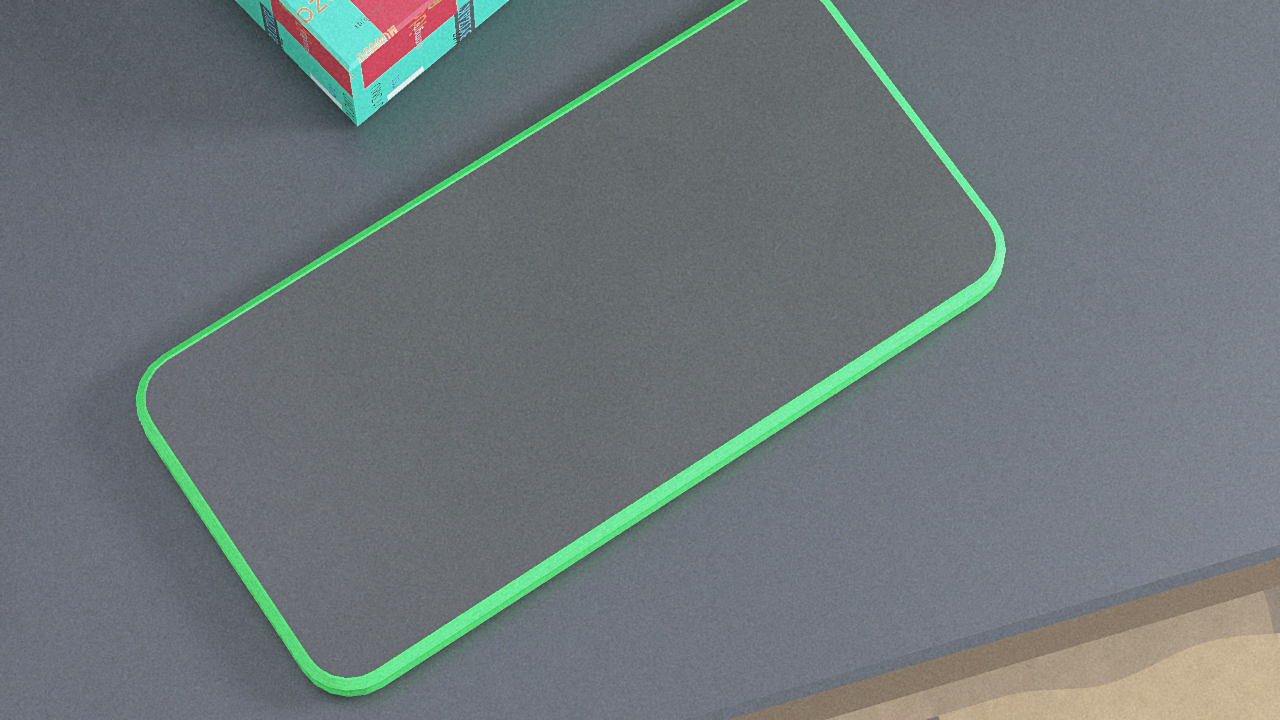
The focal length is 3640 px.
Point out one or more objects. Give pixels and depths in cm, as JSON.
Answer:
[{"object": "phone", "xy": [566, 336], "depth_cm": 70.4}]

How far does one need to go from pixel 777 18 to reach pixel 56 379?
0.522 feet

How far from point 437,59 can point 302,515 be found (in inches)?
3.95

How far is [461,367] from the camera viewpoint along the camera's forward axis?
701 millimetres

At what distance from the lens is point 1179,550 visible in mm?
700

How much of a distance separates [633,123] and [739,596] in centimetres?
9.7

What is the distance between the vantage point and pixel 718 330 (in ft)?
2.311

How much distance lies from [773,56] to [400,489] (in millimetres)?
115

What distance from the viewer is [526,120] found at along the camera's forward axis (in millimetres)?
727

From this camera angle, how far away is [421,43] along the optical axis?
28.20 inches

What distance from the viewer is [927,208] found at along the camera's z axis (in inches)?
28.08

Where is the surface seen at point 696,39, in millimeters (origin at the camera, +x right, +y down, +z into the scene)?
(11, -64, 724)

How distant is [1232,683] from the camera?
151.4cm

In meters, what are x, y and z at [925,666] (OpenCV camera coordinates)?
(0.055, 0.059, 0.698)

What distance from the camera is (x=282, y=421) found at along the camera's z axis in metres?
0.697
